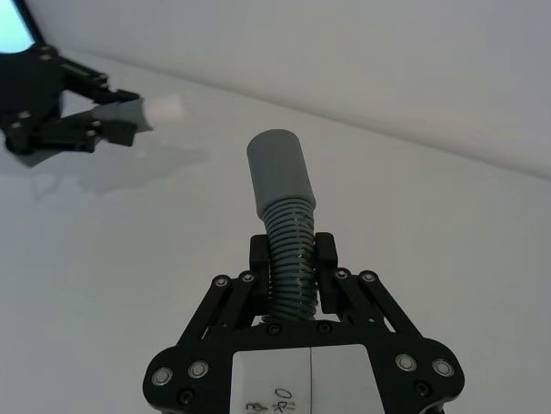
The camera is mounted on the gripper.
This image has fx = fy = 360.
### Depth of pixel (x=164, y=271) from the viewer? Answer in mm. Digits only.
308

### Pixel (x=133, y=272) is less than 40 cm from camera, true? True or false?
True.

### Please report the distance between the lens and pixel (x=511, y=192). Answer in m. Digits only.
0.325

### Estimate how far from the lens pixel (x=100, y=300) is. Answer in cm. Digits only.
29.0

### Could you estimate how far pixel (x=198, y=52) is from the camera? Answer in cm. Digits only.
46.9

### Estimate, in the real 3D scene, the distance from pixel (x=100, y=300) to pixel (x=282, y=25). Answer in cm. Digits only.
32.3

